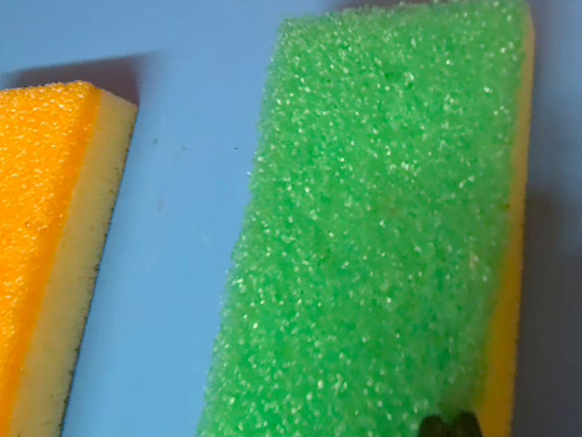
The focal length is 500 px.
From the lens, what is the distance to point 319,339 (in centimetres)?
11.3

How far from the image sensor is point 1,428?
0.163m

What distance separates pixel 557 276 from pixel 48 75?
0.656ft

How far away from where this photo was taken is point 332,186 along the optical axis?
0.393 ft

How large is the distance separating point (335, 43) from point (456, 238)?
5.9 centimetres

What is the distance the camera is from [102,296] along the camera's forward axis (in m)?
0.180

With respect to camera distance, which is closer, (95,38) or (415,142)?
(415,142)

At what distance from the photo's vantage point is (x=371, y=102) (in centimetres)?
11.9

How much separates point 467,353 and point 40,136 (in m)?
0.145

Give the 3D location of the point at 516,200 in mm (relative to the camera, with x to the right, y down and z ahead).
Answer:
(50, -4, 104)

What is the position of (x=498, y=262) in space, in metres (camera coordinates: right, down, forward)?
(0.043, 0.009, 0.097)

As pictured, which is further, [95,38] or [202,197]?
[95,38]

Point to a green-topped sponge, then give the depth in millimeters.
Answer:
[377,232], 111 millimeters

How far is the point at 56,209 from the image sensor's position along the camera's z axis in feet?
0.566

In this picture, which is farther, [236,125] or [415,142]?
[236,125]

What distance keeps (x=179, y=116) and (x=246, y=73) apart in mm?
27

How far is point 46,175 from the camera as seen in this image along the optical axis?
175 millimetres

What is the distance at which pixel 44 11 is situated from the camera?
23.5cm
